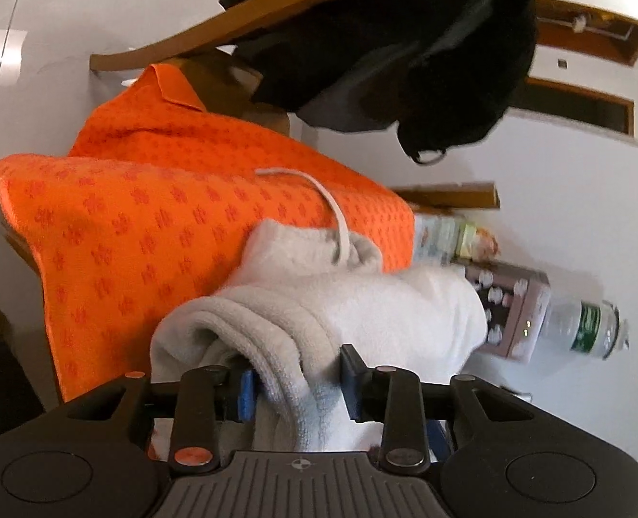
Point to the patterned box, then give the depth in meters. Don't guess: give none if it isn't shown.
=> [508, 316], 1.021 m
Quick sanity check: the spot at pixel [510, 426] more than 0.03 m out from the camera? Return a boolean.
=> true
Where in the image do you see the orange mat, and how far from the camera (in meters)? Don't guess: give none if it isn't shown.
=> [137, 220], 0.166 m
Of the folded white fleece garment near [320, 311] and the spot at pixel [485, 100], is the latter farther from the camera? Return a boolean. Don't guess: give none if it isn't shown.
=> true
